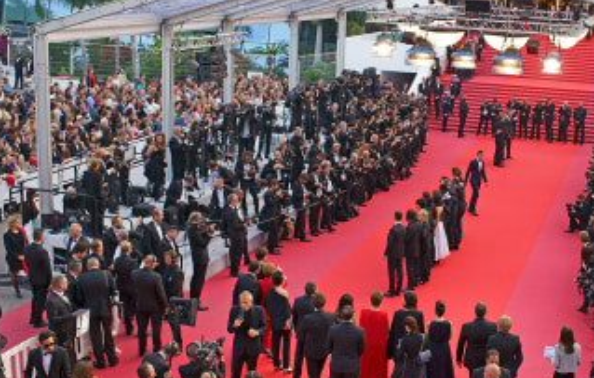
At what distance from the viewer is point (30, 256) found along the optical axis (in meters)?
11.6

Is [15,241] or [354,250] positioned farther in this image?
[354,250]

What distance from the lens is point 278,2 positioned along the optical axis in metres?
21.0

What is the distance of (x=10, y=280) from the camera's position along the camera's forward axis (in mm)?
14436

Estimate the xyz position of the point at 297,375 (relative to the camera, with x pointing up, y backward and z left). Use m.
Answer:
(-2.09, -10.49, -0.01)

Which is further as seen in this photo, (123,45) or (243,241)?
(123,45)

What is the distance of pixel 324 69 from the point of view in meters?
30.6

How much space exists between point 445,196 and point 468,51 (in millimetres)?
3019

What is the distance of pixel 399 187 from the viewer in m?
20.3

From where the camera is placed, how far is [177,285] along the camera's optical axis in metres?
11.5

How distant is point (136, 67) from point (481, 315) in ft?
75.2

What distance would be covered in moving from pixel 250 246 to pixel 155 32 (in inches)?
212

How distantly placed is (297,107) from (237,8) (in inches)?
193

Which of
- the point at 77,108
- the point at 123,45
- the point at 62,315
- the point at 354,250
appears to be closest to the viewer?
the point at 62,315

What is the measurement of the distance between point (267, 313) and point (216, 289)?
10.4ft

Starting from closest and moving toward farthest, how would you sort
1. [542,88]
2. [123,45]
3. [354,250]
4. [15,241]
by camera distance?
[15,241], [354,250], [542,88], [123,45]

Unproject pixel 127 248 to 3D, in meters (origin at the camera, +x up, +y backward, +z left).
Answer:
(-0.69, -11.07, 1.98)

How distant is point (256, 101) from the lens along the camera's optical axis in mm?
25476

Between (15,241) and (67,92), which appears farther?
(67,92)

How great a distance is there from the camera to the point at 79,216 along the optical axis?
47.3 ft

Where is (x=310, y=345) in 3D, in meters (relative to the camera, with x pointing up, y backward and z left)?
(-1.62, -9.65, -0.15)

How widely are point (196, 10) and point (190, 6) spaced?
47 centimetres

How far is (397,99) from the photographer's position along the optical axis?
25.5 metres
